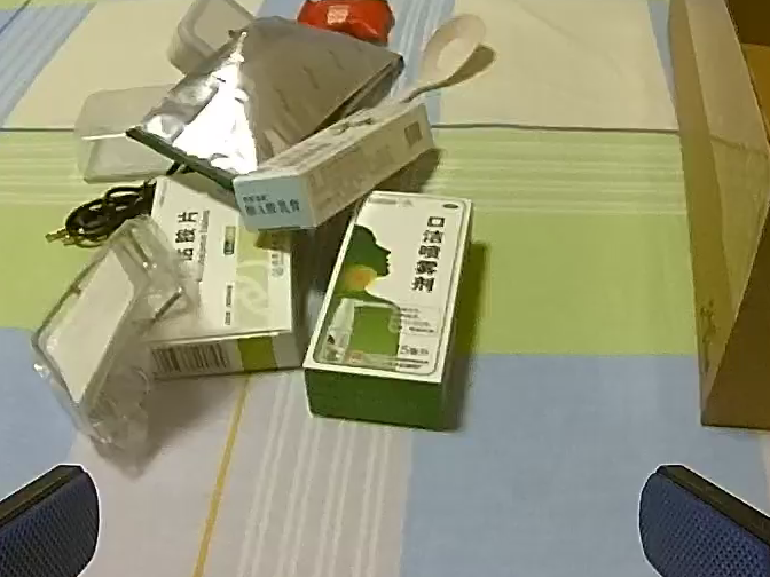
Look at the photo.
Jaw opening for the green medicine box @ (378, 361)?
2.2 inches
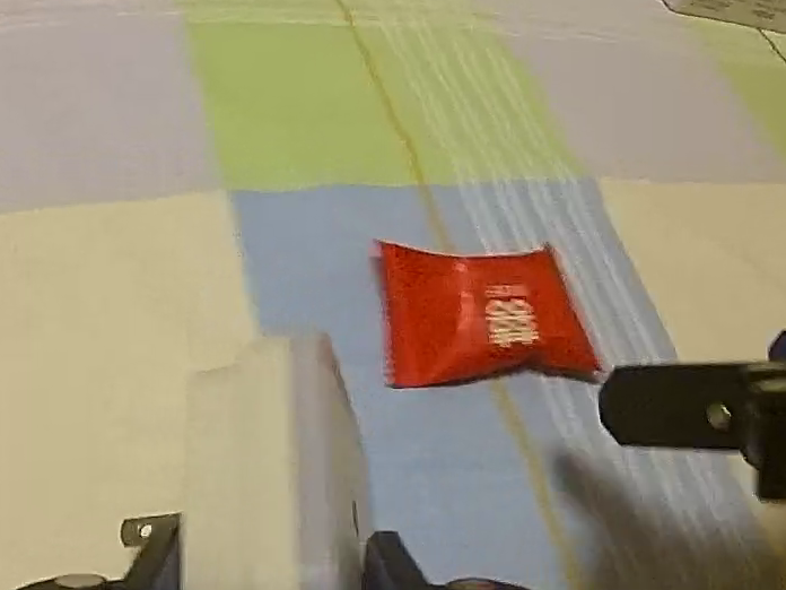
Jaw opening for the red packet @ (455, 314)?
1.4 inches
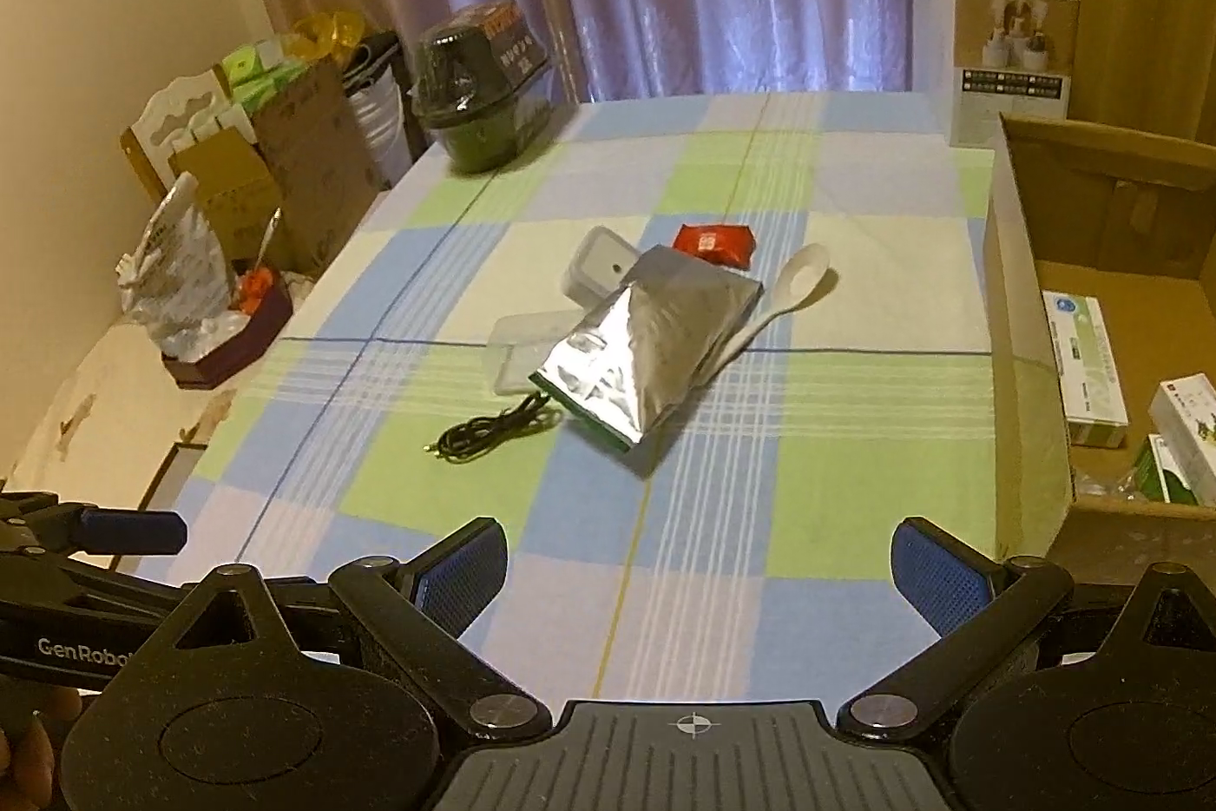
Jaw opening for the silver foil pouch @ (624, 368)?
3.0 inches
